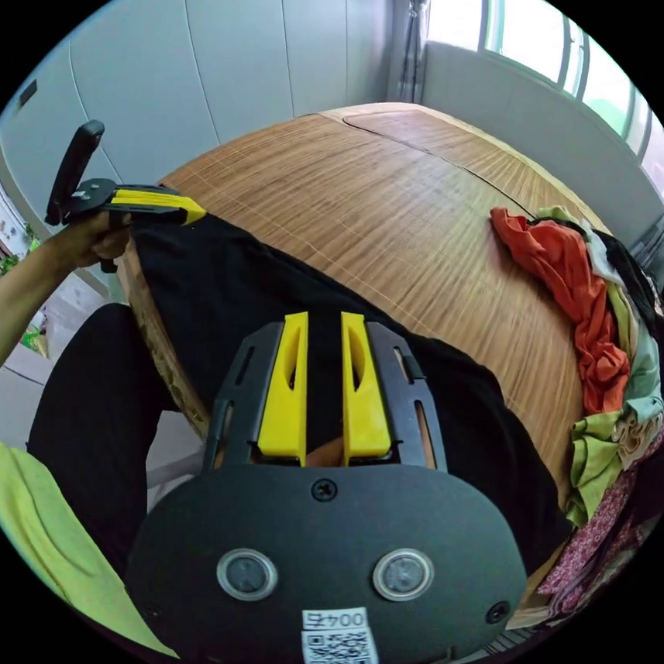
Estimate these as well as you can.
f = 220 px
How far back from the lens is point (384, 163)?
61.1 cm

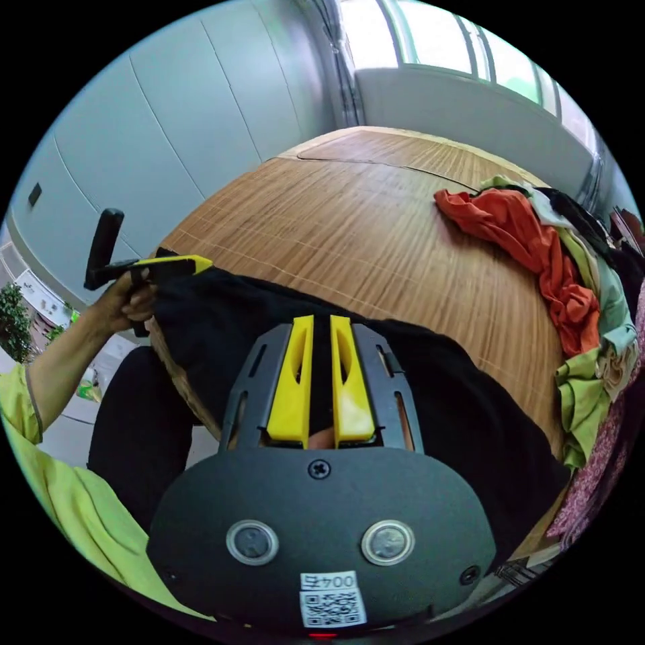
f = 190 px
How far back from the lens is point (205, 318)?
40.3 cm

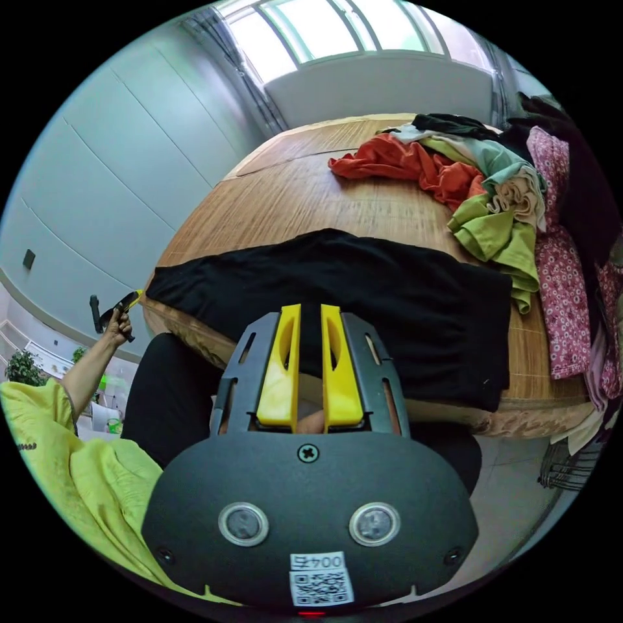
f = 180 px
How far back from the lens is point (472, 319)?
26.8 cm

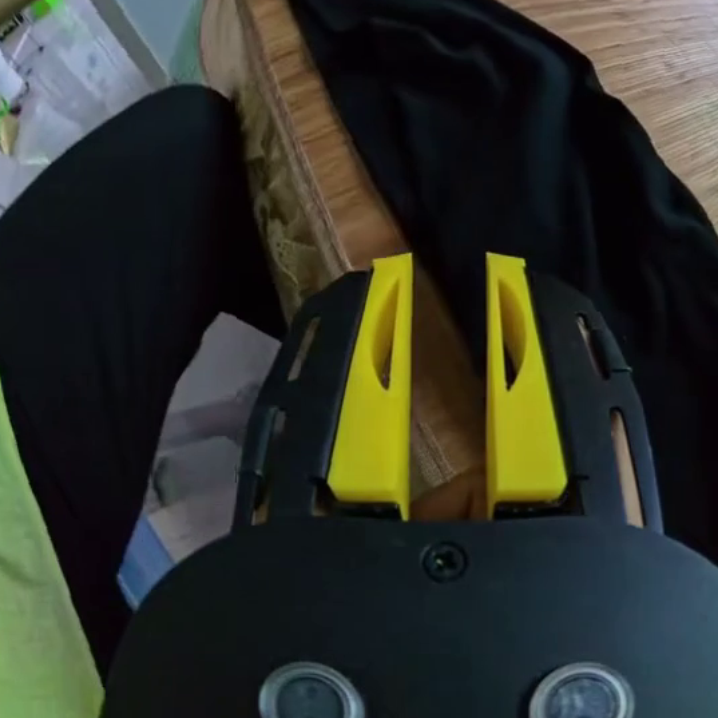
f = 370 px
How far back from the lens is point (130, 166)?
38.3 cm

